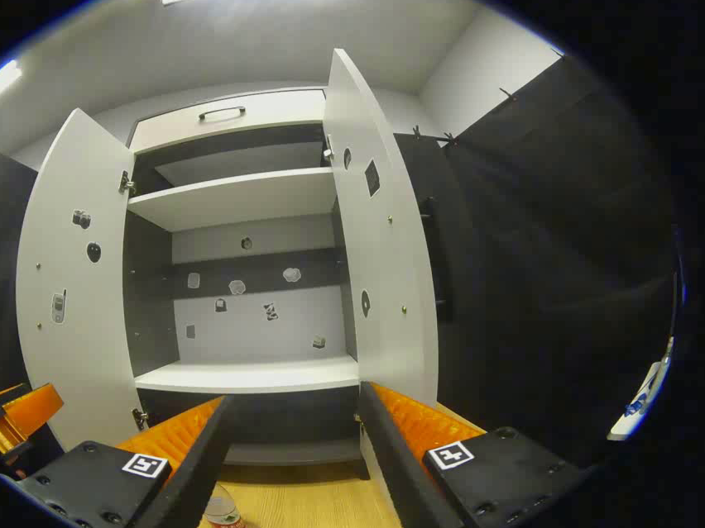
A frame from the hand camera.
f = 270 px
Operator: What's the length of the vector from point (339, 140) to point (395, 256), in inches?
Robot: It comes to 11.3in.
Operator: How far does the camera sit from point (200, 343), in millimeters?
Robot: The camera is 664mm from point (200, 343).
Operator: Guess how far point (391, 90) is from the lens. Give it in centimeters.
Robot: It's about 170.2cm away.
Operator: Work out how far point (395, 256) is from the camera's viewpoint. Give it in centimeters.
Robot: It's 27.9cm away.
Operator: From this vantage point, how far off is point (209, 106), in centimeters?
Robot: About 48.7cm from the camera.
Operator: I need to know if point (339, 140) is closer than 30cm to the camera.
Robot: No.
